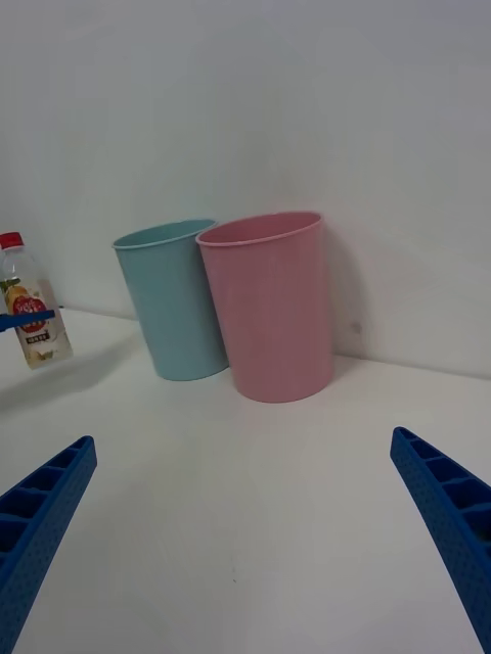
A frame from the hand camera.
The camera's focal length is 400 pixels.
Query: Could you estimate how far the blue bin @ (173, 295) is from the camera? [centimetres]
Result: 57.0
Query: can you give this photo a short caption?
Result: two bins and a bottle by a white wall
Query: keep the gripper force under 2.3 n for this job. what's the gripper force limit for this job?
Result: 2.3 n
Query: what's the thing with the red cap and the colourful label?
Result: a plastic bottle
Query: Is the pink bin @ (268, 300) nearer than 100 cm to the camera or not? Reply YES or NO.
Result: YES
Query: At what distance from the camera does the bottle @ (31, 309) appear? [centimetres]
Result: 63.0
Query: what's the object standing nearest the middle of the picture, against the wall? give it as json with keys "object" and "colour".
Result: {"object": "bin", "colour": "pink"}
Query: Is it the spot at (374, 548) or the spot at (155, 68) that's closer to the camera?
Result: spot at (374, 548)
